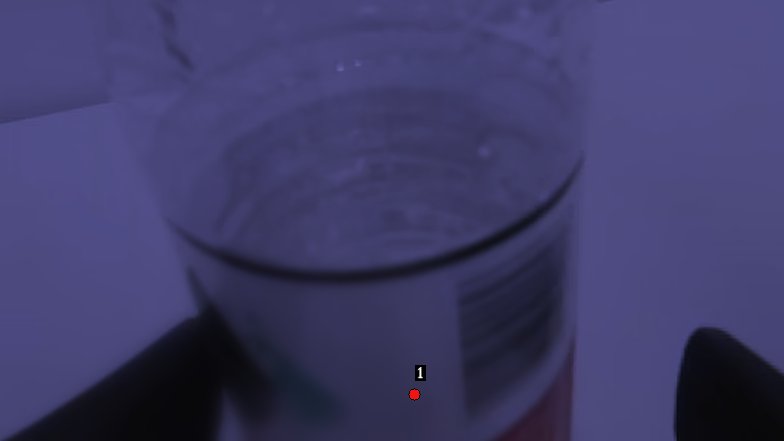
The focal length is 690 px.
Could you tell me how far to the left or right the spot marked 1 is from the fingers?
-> left 0.6 centimetres
